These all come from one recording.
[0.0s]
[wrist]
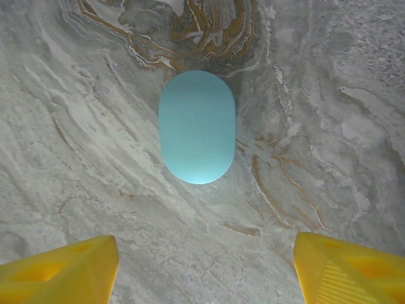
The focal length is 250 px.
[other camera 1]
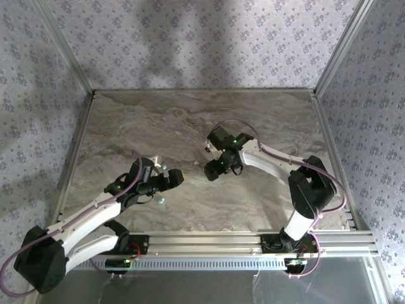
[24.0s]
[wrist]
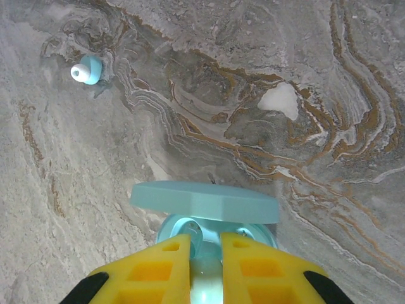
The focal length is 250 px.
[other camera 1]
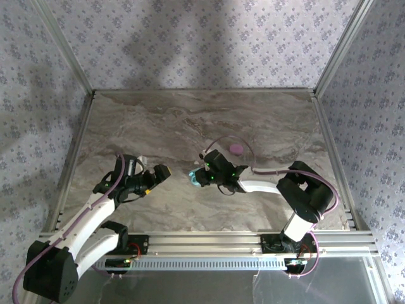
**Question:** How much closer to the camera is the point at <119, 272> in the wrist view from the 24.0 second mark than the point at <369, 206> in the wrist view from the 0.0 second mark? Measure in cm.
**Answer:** 8.3 centimetres

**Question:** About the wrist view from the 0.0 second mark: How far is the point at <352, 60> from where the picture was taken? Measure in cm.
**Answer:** 13.2 centimetres

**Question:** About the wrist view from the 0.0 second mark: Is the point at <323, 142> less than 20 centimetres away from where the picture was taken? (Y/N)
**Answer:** Y

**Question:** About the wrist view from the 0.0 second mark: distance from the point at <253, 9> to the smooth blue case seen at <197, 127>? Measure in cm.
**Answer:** 7.2 centimetres

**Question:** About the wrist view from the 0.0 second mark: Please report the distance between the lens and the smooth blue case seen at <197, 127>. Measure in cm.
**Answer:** 12.6 centimetres

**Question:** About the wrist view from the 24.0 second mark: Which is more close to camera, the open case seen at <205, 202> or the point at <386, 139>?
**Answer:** The open case seen at <205, 202>

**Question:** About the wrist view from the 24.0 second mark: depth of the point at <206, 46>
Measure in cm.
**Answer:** 15.4 centimetres

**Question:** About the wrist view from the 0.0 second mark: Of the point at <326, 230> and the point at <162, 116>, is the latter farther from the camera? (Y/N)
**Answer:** N

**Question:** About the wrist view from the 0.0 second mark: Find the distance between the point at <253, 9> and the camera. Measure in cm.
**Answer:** 13.4 centimetres

